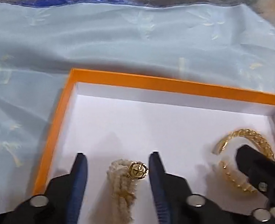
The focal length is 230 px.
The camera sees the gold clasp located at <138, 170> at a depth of 15.8 cm.
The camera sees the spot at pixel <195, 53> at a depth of 20.8 cm.
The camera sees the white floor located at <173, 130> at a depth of 18.5 cm.
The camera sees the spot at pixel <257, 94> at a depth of 18.6 cm.
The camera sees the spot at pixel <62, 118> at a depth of 15.6 cm.
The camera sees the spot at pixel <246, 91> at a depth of 18.4 cm.
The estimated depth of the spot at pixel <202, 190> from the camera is 16.0 cm.
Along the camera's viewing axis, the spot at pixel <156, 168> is 10.9 cm out.
